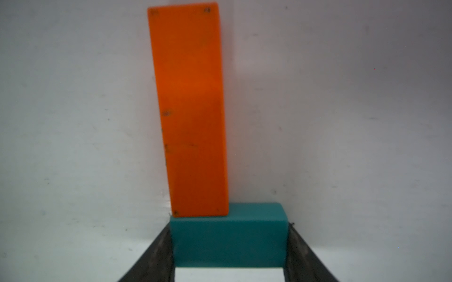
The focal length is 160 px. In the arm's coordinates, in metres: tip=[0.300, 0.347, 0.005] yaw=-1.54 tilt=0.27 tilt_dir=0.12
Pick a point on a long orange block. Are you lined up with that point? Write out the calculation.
Long orange block: at (191, 109)
Spot straight below the gripper: (226, 231)
Gap right in the image: about -0.015 m
Gap up in the image: about 0.067 m
Image right, in the arm's axes = (cos(yaw), sin(yaw)) = (cos(-1.54), sin(-1.54)) = (0.031, -1.000)
Image up, in the arm's axes = (-sin(yaw), cos(yaw)) = (1.000, 0.031)
Move = gap right * image right + gap up * image up = -0.015 * (0.031, -1.000) + 0.067 * (1.000, 0.031) = (0.067, 0.017) m
Goal = tip + move = (0.300, 0.347) + (0.067, 0.017) = (0.367, 0.364) m
Distance to move = sqrt(0.067^2 + 0.017^2) = 0.069 m
Lined up (within 0.02 m)? 0.069 >= 0.02, so no
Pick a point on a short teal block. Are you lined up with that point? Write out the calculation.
Short teal block: at (228, 241)
Spot straight below the gripper: (226, 231)
Gap right in the image: about 0.001 m
Gap up in the image: about 0.008 m (measured in the arm's xy plane; from this camera angle, the point appears below the landing spot)
Image right, in the arm's axes = (cos(yaw), sin(yaw)) = (cos(-1.54), sin(-1.54)) = (0.031, -1.000)
Image up, in the arm's axes = (-sin(yaw), cos(yaw)) = (1.000, 0.031)
Move = gap right * image right + gap up * image up = 0.001 * (0.031, -1.000) + 0.008 * (1.000, 0.031) = (0.008, -0.001) m
Goal = tip + move = (0.300, 0.347) + (0.008, -0.001) = (0.308, 0.346) m
Distance to move = sqrt(0.008^2 + (-0.001)^2) = 0.008 m
Lined up (within 0.02 m)? 0.008 < 0.02, so yes
